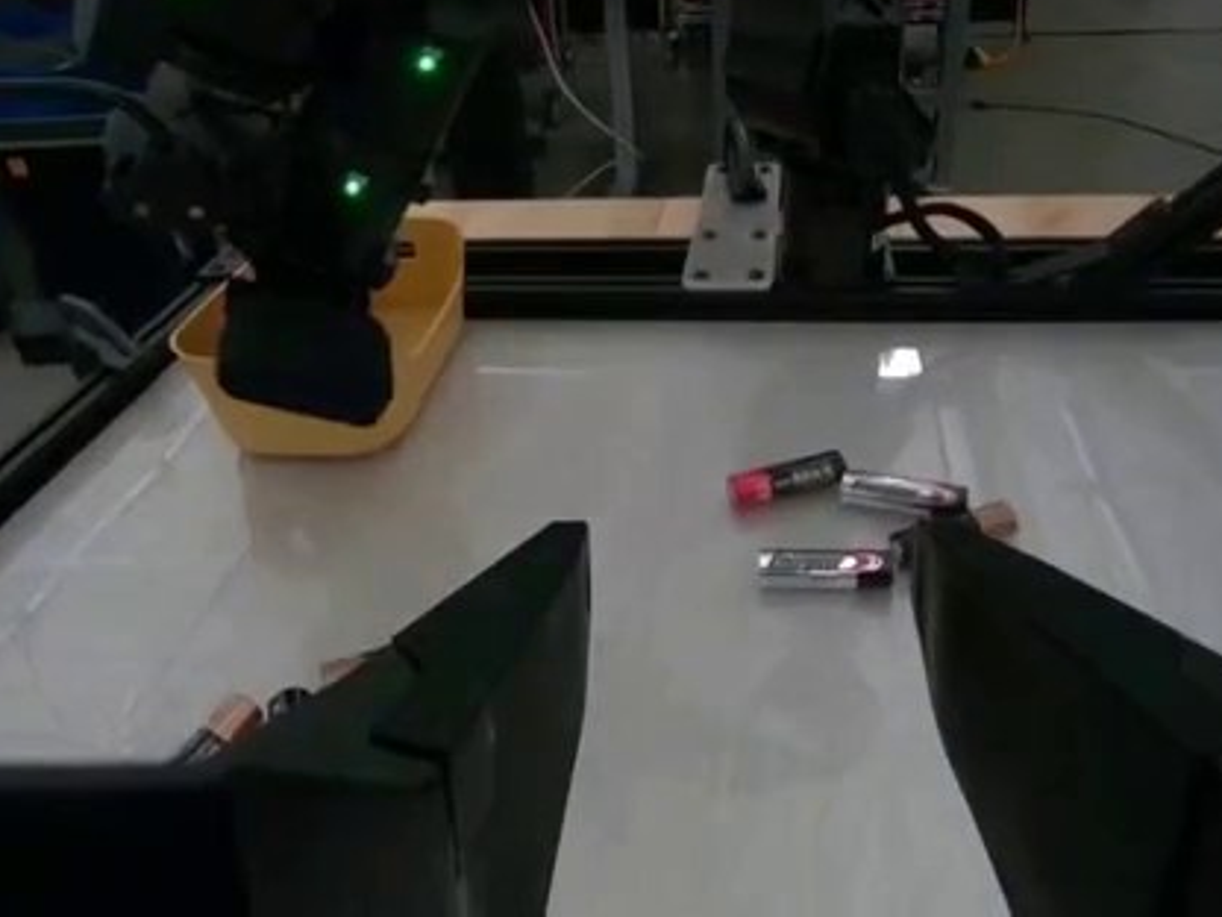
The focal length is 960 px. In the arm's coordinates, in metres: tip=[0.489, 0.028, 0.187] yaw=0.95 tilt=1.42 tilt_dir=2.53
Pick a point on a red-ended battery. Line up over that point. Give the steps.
Red-ended battery: at (794, 477)
Spot straight below the gripper: below the picture
Error right in the picture ≈ 0.036 m
Error up in the picture ≈ 0.243 m
Picture right, in the arm's axes = (cos(yaw), sin(yaw)) = (cos(0.95), sin(0.95)) = (0.582, 0.813)
Picture up, in the arm's axes = (-sin(yaw), cos(yaw)) = (-0.813, 0.582)
Move = error right × picture right + error up × picture up = 0.036 × (0.582, 0.813) + 0.243 × (-0.813, 0.582) = (-0.177, 0.171) m
Target = tip + move = (0.489, 0.028) + (-0.177, 0.171) = (0.312, 0.199) m
Distance to move = √((-0.177)² + 0.171²) = 0.246 m
Lined up already (within 0.02 m)? 0.246 ≥ 0.02, so no
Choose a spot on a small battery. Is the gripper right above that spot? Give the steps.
Small battery: at (794, 568)
Spot straight below the gripper: below the picture
Error right in the picture ≈ 0.030 m
Error up in the picture ≈ 0.189 m
Picture right, in the arm's axes = (cos(yaw), sin(yaw)) = (cos(0.95), sin(0.95)) = (0.582, 0.813)
Picture up, in the arm's axes = (-sin(yaw), cos(yaw)) = (-0.813, 0.582)
Move = error right × picture right + error up × picture up = 0.030 × (0.582, 0.813) + 0.189 × (-0.813, 0.582) = (-0.136, 0.134) m
Target = tip + move = (0.489, 0.028) + (-0.136, 0.134) = (0.353, 0.162) m
Distance to move = √((-0.136)² + 0.134²) = 0.191 m
Lined up (within 0.02 m)? 0.191 ≥ 0.02, so no
